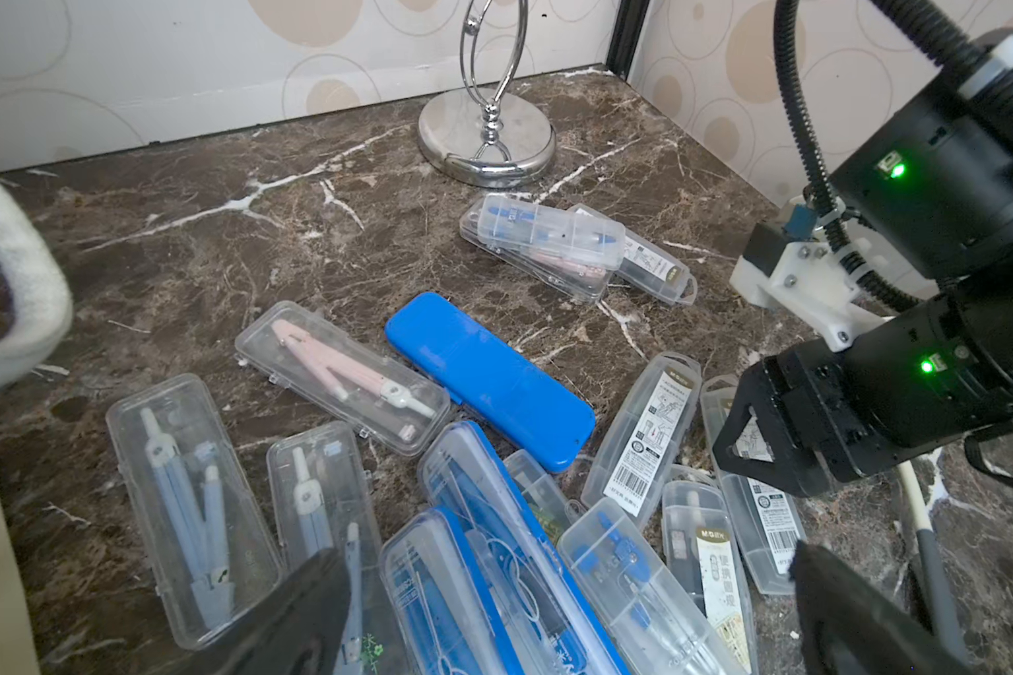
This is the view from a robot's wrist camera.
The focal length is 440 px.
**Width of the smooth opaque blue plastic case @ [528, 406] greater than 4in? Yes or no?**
No.

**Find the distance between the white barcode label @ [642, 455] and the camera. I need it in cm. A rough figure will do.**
29

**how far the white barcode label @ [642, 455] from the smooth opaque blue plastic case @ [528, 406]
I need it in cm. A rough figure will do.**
8

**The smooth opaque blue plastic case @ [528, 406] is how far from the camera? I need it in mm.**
296

